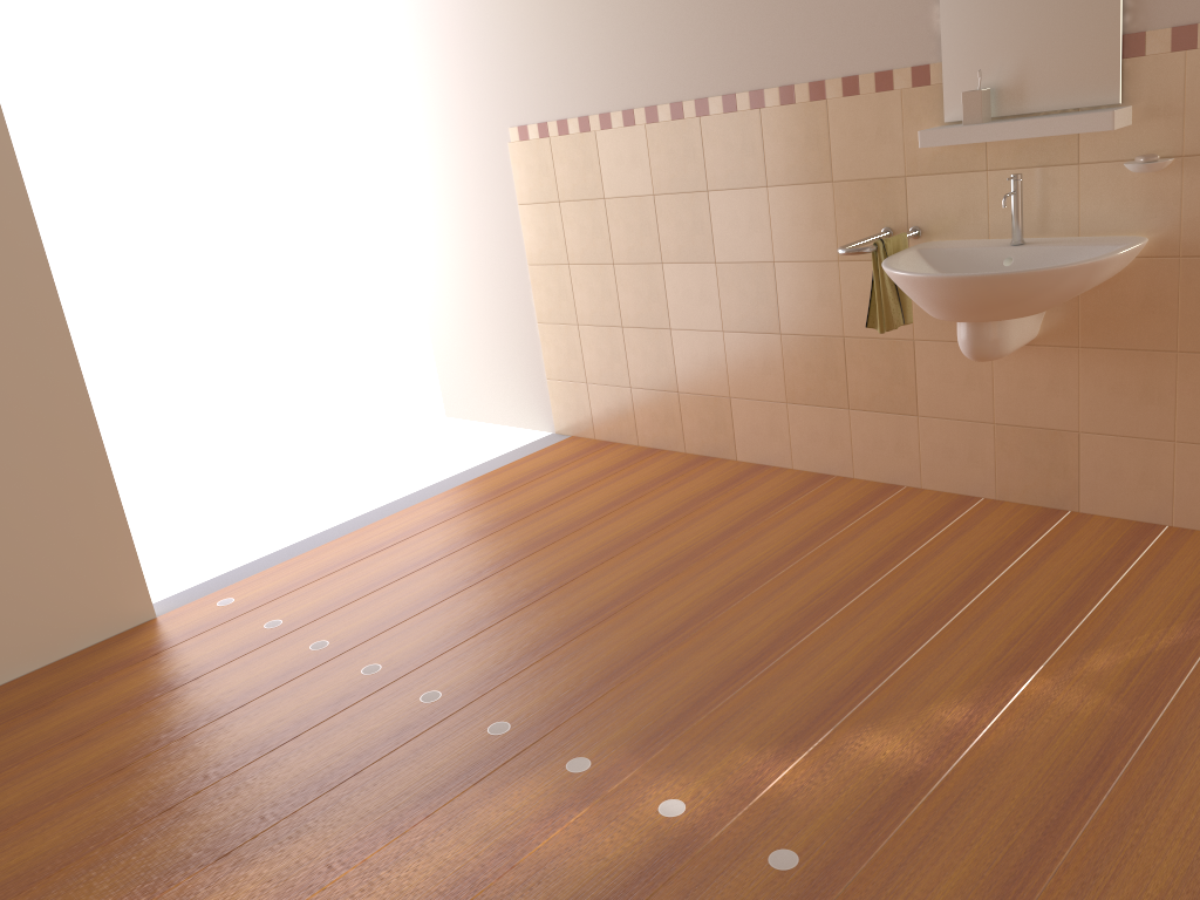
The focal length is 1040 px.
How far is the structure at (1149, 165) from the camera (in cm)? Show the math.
Opposite edges: (1124, 163), (1173, 160)
Real size ~ 13.4 cm
Size in pixels = sqrt((1173 - 1124)**2 + (163 - 160)**2) = 49 px
Depth = focal length * real size / size in pixels = 1040 * 13.4 / 49 = 284.4 cm
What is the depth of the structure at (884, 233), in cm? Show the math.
Opposite edges: (837, 252), (918, 227)
Real size ~ 26.8 cm
Size in pixels = sqrt((918 - 837)**2 + (252 - 227)**2) = 85 px
Depth = focal length * real size / size in pixels = 1040 * 26.8 / 85 = 327.9 cm
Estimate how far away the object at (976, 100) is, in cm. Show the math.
Opposite edges: (977, 71), (977, 123)
Real size ~ 15.3 cm
Size in pixels = 123 - 71 = 52 px
Depth = focal length * real size / size in pixels = 1040 * 15.3 / 52 = 306.0 cm
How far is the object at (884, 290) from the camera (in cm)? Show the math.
Opposite edges: (889, 235), (889, 331)
Real size ~ 30.0 cm
Size in pixels = 331 - 235 = 96 px
Depth = focal length * real size / size in pixels = 1040 * 30.0 / 96 = 325.0 cm
